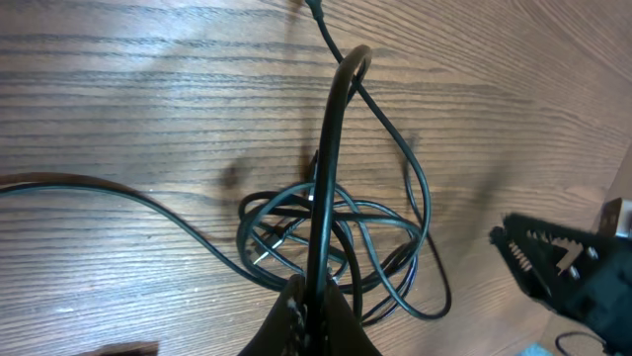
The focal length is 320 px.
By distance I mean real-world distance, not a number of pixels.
Operator: how far is it pixel (215, 294) to pixel (141, 133)
Round it.
Robot: Approximately 14 centimetres
Operator: From the viewpoint of this shot, is pixel (215, 294) under 10 centimetres away? (yes/no)
Robot: No
Operator: Estimate depth: pixel (255, 174). Round it.
Robot: Approximately 24 centimetres
Operator: is pixel (135, 17) closer than 10 centimetres to the camera
(yes/no)
Robot: No
